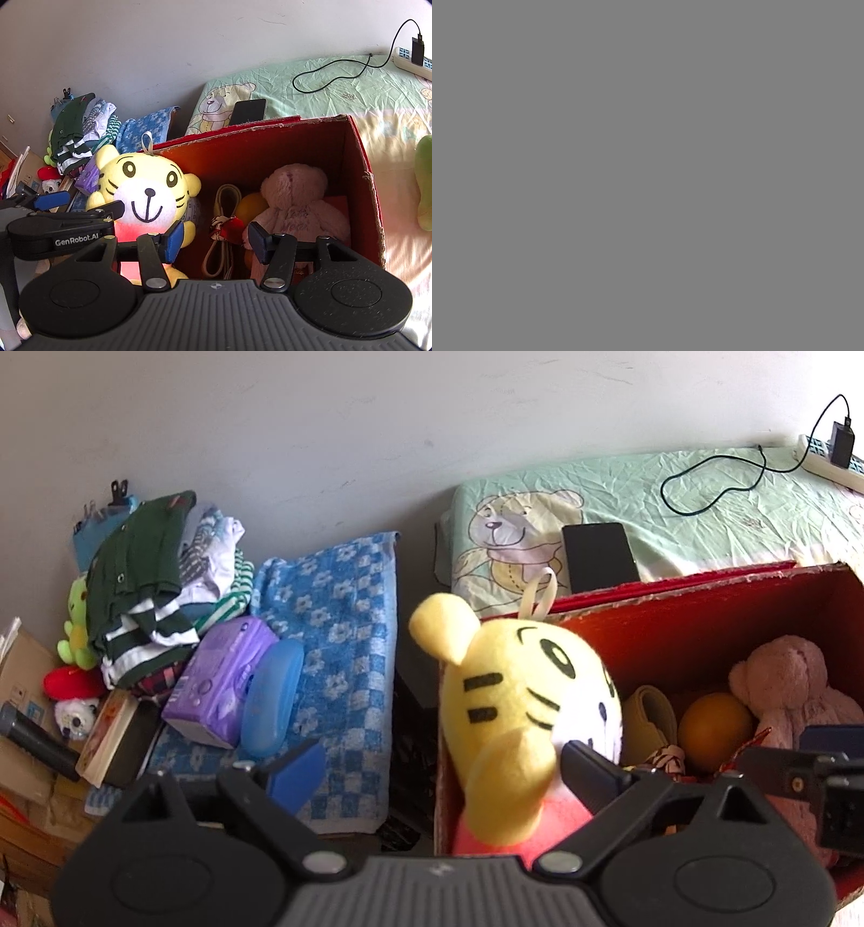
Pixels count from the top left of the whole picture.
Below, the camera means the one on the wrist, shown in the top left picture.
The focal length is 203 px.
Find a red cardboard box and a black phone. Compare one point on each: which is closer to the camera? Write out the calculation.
Red cardboard box: pixel (362, 173), depth ≈ 13.2 cm
Black phone: pixel (248, 111), depth ≈ 40.3 cm
Compare the depths: 13.2 < 40.3
Closer to the camera: red cardboard box
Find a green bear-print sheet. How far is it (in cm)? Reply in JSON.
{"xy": [337, 89], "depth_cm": 35.4}
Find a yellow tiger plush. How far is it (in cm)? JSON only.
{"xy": [146, 194], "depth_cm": 20.9}
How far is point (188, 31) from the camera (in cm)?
45.3
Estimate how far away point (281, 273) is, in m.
0.062
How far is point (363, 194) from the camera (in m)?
0.135
